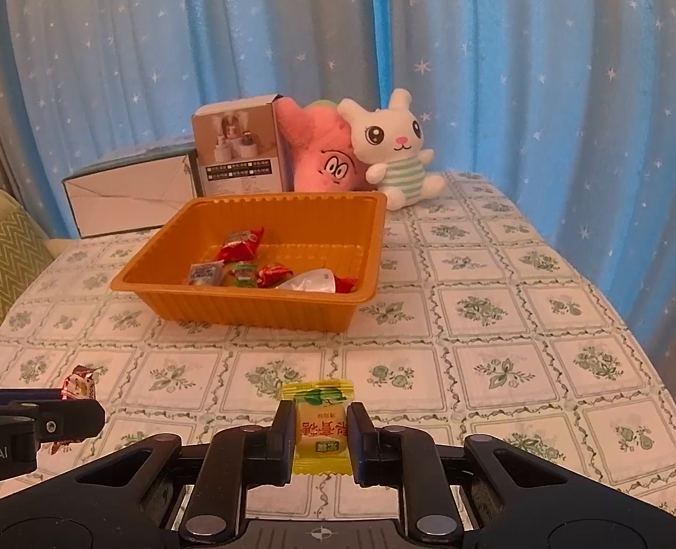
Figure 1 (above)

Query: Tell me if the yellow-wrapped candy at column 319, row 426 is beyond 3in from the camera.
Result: yes
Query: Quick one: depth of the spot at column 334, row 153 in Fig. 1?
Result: 23.9in
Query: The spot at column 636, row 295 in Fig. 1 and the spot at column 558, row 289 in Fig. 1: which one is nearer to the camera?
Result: the spot at column 558, row 289 in Fig. 1
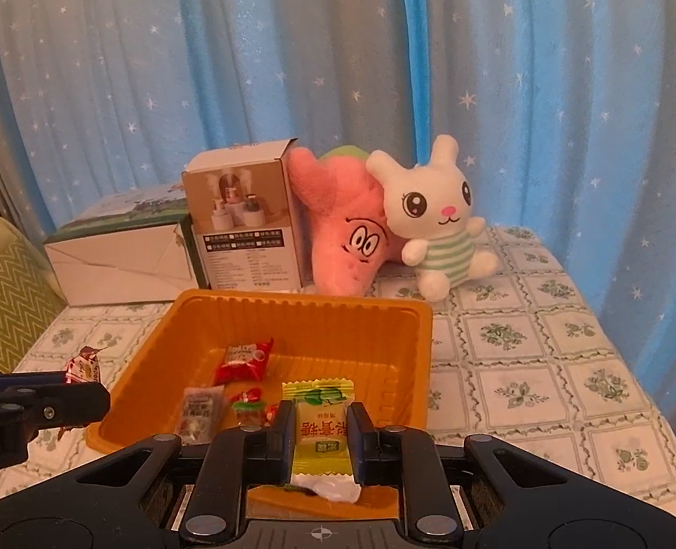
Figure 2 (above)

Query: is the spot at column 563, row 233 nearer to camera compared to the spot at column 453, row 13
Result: no
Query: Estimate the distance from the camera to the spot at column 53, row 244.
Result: 19.6in
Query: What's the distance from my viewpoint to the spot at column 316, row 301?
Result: 15.2in
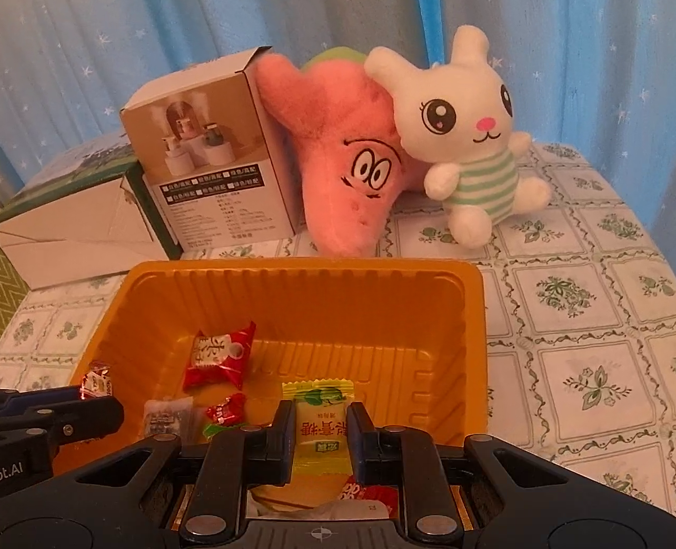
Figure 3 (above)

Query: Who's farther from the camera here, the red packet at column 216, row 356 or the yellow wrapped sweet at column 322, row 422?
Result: the red packet
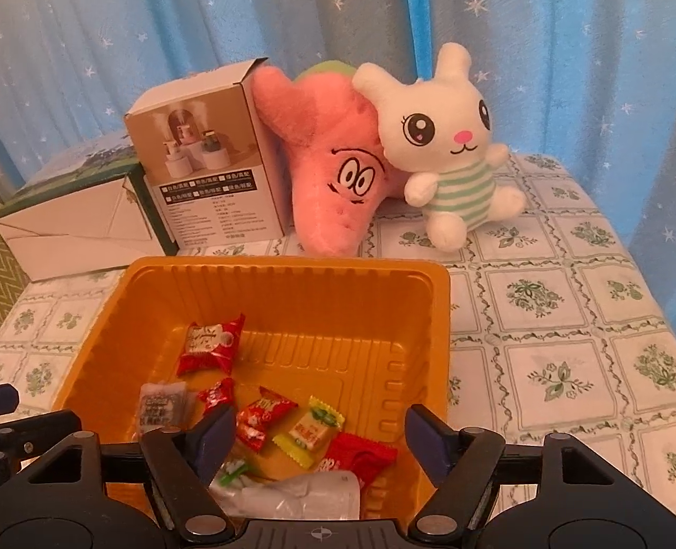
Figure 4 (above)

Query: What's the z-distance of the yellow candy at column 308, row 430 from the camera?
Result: 9.9in
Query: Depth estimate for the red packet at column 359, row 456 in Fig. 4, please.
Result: 8.8in
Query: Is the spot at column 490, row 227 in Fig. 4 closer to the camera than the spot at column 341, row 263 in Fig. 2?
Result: yes
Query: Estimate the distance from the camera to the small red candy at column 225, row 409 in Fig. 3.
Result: 9.7in
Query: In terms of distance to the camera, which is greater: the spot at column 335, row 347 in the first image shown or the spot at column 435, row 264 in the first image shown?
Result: the spot at column 435, row 264 in the first image shown
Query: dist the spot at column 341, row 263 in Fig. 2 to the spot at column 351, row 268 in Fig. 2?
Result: 0.5in
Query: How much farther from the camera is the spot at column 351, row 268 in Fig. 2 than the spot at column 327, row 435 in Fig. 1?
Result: 13.4in
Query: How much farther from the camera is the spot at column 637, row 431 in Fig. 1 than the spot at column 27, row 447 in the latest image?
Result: 4.5in
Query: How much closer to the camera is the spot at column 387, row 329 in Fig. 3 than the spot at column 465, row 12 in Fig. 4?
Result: 5.2in
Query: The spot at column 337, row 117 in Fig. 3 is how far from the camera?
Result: 13.4in
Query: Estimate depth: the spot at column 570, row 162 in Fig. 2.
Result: 23.6in
